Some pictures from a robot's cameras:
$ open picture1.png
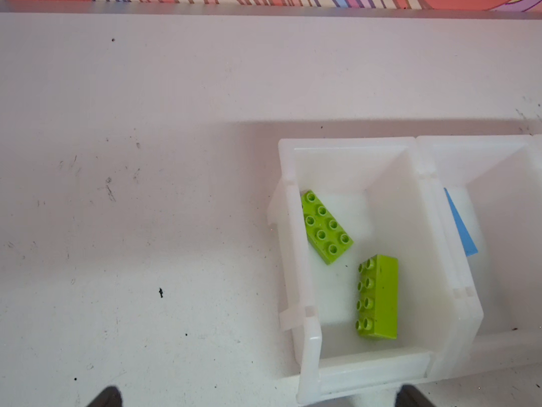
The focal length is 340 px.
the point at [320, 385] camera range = 9 inches
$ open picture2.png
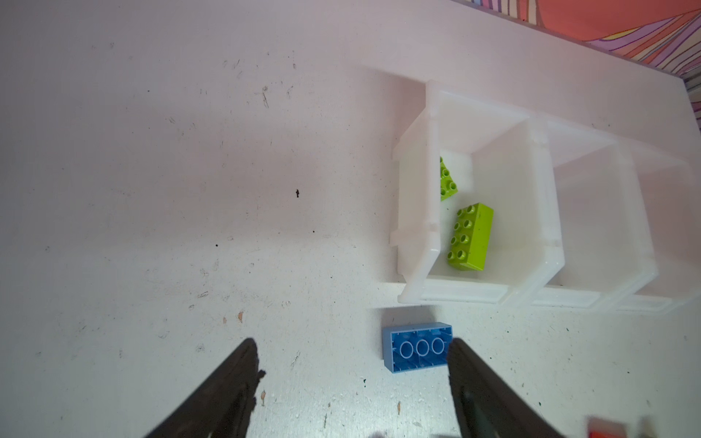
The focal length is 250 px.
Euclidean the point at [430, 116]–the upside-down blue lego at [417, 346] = 7 inches
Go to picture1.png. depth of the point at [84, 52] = 14 inches
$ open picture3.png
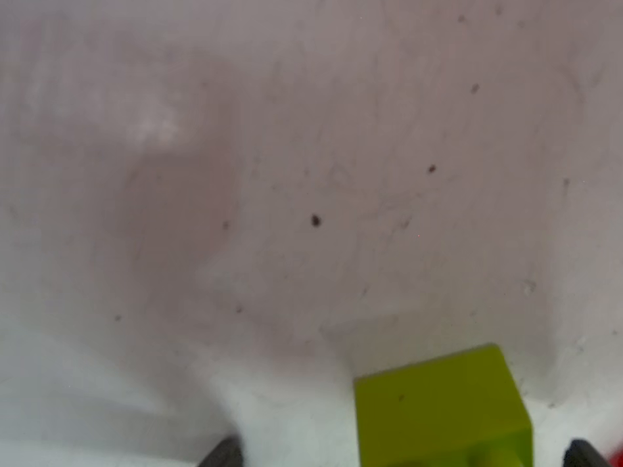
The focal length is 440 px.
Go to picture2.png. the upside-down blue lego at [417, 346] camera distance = 9 inches
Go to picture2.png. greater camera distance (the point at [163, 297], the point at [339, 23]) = The point at [339, 23]
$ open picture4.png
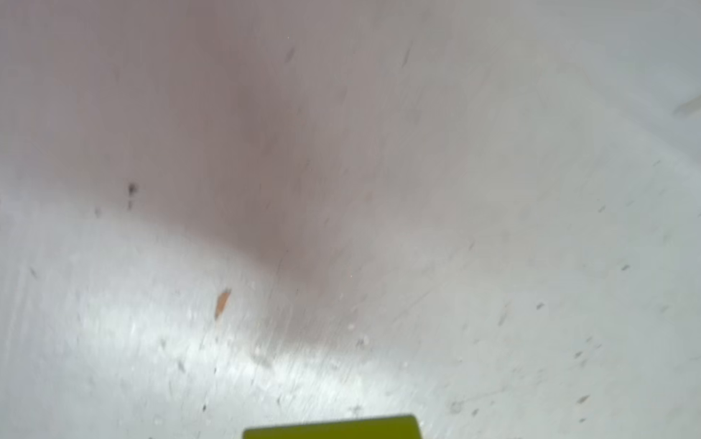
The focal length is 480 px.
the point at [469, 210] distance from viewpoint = 6 inches
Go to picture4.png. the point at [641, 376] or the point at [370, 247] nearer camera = The point at [370, 247]
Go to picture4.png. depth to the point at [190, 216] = 6 inches
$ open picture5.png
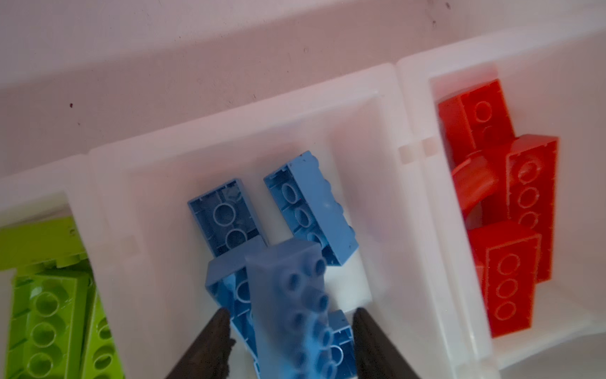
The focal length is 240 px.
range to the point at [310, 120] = 4 inches
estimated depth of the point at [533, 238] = 6 inches
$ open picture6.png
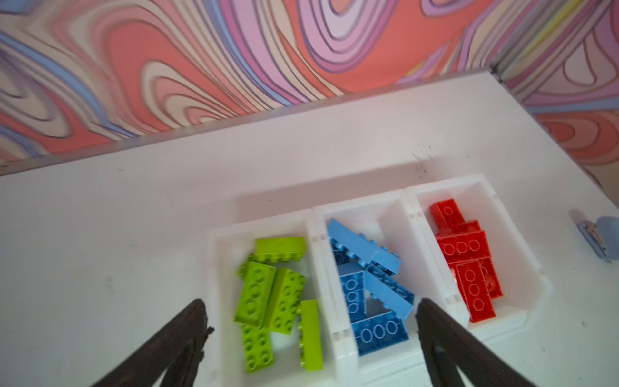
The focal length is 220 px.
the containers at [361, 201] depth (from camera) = 11 inches
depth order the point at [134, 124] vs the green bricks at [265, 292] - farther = The point at [134, 124]
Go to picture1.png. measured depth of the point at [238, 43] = 16 inches
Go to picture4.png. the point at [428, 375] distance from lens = 7 inches
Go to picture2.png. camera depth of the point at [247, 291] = 8 inches
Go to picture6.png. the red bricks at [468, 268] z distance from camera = 11 inches
